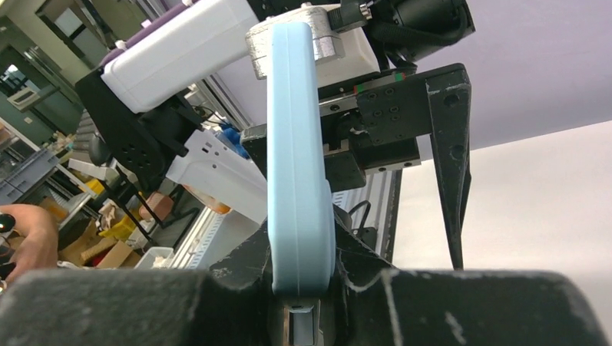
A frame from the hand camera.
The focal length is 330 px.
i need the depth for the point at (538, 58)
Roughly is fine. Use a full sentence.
Relative to the camera, the point at (538, 58) sits at a depth of 0.52 m.

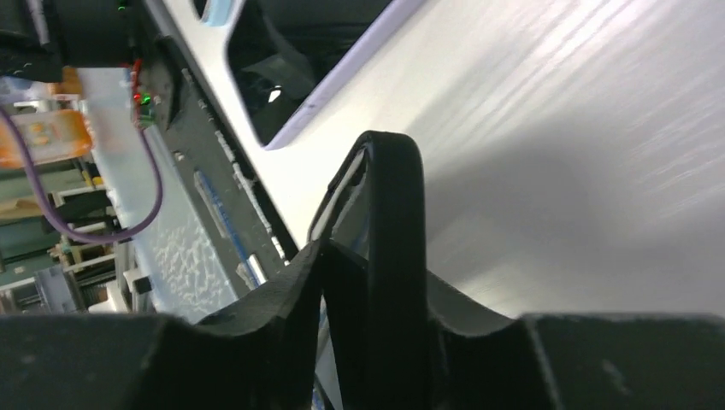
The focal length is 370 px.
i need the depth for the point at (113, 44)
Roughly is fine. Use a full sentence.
Relative to the camera, the point at (113, 44) sits at a depth of 0.33 m.

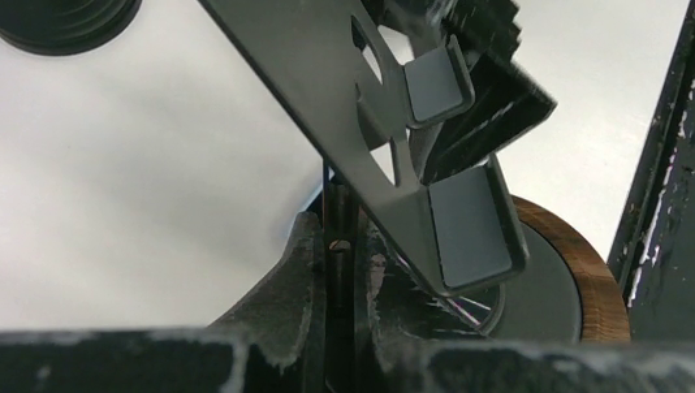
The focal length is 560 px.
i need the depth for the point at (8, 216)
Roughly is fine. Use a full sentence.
Relative to the camera, the point at (8, 216) sits at a depth of 0.36 m.

